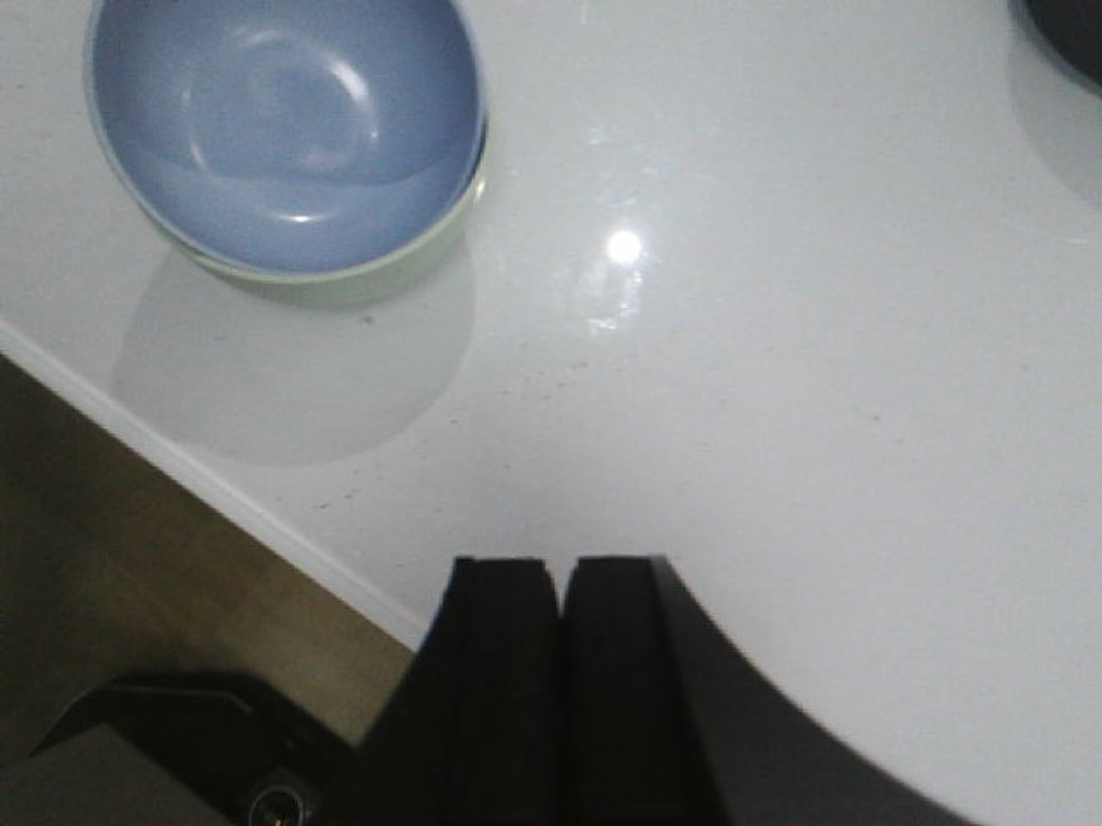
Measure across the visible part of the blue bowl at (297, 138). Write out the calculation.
Physical size ~ 12.9 cm
Edge pixels: (100, 140), (482, 140)
Size in pixels = 482 - 100 = 382 px
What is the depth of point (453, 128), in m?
0.336
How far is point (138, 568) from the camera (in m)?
1.025
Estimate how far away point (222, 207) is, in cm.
33.1
